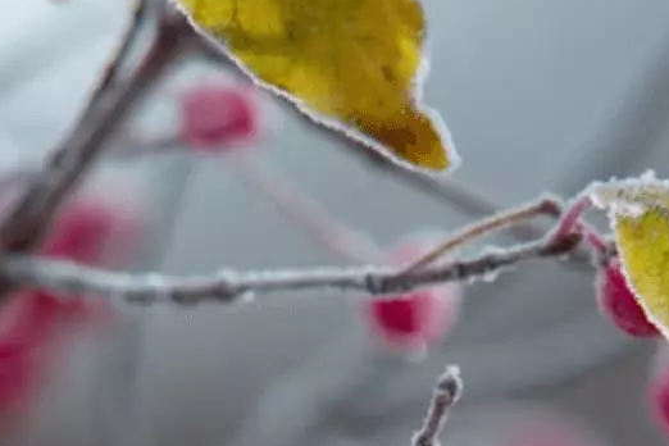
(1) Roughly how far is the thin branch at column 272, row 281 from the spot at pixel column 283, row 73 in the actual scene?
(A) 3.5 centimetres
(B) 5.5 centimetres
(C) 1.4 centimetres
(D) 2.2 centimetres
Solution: (A)
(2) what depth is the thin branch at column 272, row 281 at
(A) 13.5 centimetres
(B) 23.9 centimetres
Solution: (B)
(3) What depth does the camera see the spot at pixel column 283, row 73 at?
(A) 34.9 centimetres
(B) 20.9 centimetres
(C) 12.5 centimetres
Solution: (B)
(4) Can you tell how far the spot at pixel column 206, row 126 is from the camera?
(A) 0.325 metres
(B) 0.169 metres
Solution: (A)
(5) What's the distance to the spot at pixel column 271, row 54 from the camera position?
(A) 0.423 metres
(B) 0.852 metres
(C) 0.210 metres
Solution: (C)
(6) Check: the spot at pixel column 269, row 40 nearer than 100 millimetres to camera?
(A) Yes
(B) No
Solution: (B)
